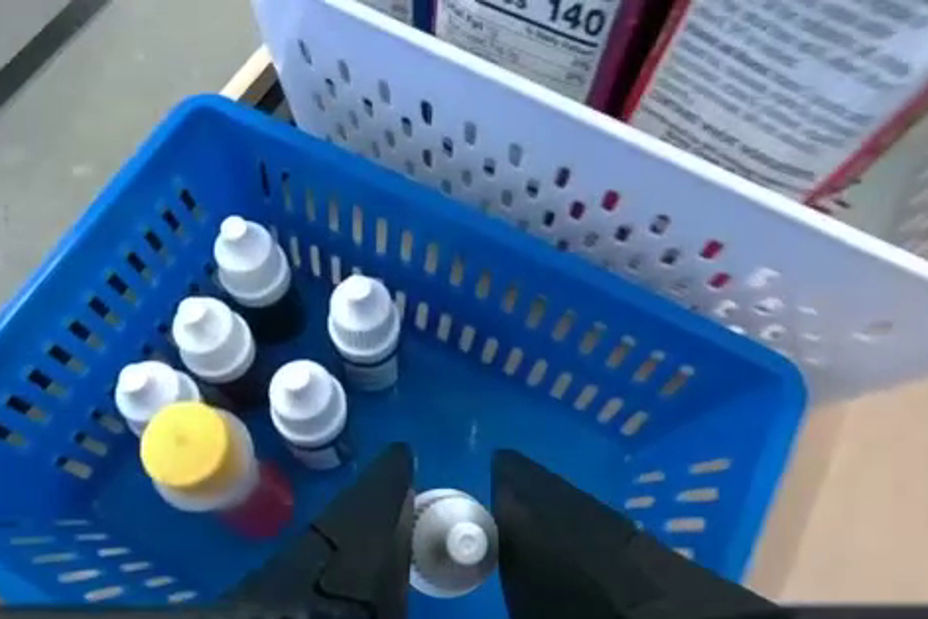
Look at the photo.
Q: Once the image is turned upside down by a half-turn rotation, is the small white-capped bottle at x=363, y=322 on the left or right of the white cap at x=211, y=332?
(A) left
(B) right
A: (A) left
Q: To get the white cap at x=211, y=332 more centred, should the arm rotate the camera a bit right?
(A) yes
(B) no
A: (B) no
